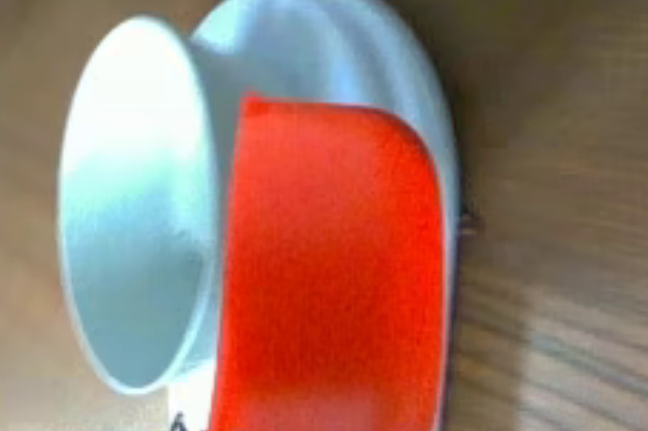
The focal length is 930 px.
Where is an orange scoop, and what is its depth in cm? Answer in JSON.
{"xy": [332, 264], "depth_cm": 10.9}
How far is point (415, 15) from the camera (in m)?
0.314
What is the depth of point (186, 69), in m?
0.271
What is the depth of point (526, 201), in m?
0.269
